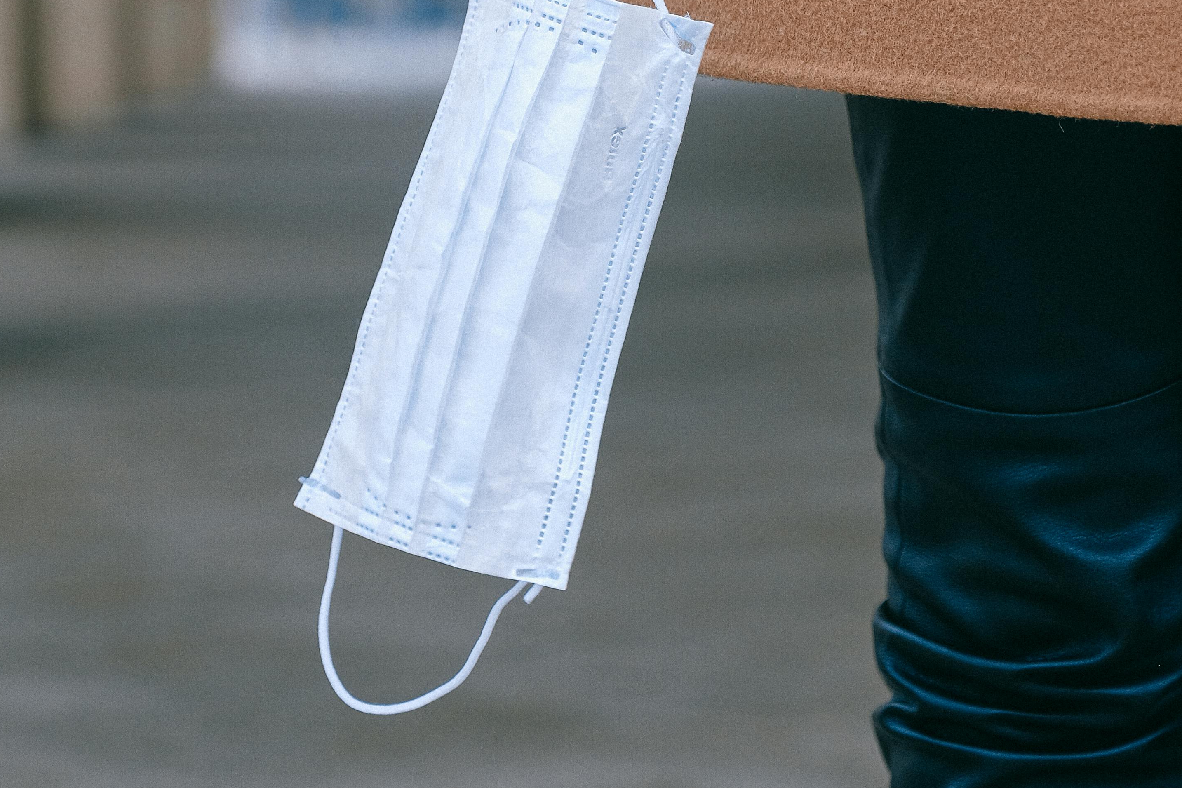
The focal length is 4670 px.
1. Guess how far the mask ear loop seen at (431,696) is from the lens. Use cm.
approx. 143.5 cm
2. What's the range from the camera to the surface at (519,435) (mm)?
approx. 1502 mm
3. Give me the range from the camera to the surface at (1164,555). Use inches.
approx. 60.0 in
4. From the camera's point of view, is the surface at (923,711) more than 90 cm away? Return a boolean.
true
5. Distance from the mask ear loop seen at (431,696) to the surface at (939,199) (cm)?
approx. 23.7 cm
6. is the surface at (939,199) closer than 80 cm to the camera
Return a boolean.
false
